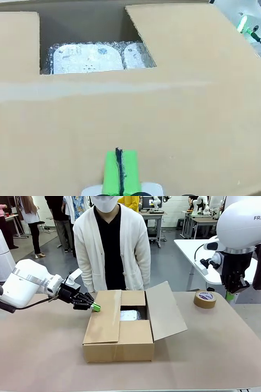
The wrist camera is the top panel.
| viewer distance to pixel (x=25, y=93) (centimetres) | 19.5 |
| viewer distance to pixel (x=172, y=102) (centimetres) | 21.0 |
| viewer distance to pixel (x=113, y=57) (centimetres) | 28.3 |
| viewer distance to pixel (x=64, y=150) (centimetres) | 15.8 |
| viewer distance to pixel (x=255, y=166) (centimetres) | 17.9 |
| viewer distance to pixel (x=176, y=24) (centimetres) | 30.2 |
